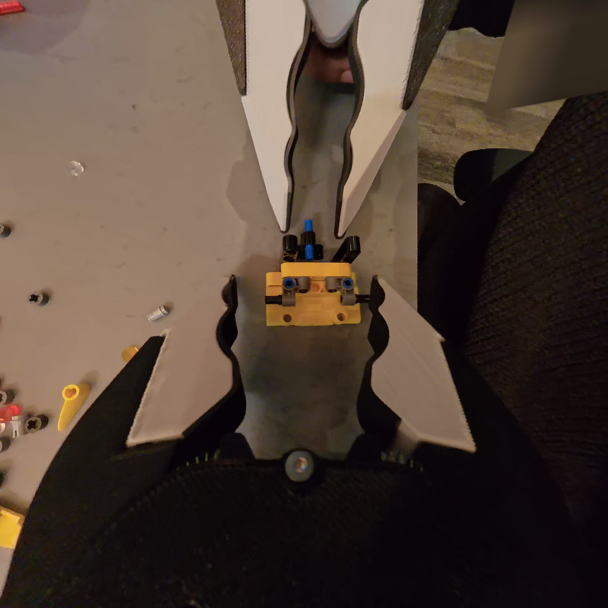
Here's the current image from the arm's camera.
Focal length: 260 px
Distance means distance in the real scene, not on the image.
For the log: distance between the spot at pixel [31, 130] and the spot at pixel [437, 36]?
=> Straight-line distance, the spot at pixel [31, 130] to the spot at pixel [437, 36]: 0.226 m.
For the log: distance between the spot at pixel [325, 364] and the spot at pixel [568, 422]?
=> Straight-line distance, the spot at pixel [325, 364] to the spot at pixel [568, 422]: 0.136 m.
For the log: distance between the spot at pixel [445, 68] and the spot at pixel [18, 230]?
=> Straight-line distance, the spot at pixel [445, 68] to the spot at pixel [18, 230]: 1.803 m.
